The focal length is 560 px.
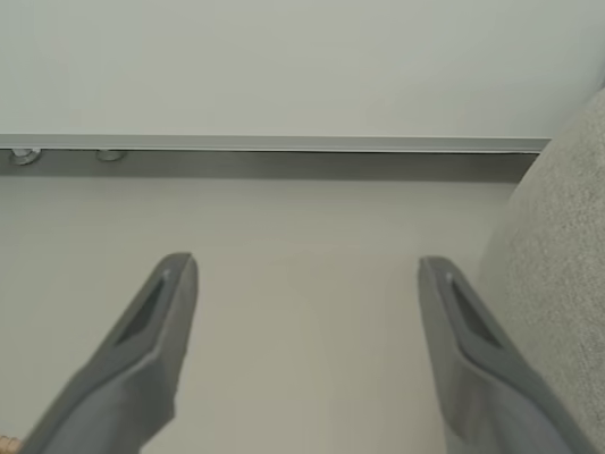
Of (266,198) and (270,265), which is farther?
(266,198)

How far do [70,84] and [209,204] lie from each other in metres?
0.195

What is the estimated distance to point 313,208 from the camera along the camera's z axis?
63.6 centimetres

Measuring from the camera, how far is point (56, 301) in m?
0.554

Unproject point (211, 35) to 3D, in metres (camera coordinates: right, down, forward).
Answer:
(-0.084, -0.178, 0.513)

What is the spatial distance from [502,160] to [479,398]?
653 mm

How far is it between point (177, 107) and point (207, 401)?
296 millimetres

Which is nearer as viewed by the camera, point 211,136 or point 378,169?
point 211,136

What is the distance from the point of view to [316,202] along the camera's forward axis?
2.102 feet

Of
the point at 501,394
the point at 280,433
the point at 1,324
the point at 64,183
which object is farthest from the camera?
the point at 64,183

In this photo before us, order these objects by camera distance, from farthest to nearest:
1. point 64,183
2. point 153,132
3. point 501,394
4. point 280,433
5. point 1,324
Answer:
1. point 64,183
2. point 153,132
3. point 1,324
4. point 280,433
5. point 501,394

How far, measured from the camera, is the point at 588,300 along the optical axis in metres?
0.219

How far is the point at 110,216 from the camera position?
633 mm

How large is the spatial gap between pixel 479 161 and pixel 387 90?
0.197 m

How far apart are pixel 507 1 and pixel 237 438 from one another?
0.436 m

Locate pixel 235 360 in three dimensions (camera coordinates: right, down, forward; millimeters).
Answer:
(-61, 122, 505)

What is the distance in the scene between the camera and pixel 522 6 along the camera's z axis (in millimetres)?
484

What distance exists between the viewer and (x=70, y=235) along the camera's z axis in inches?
24.19

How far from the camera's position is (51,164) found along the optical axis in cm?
69.9

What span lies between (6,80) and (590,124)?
538 mm

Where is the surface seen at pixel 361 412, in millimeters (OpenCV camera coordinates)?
(50, 157, 470)

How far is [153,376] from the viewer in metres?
0.085

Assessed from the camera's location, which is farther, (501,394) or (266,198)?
(266,198)
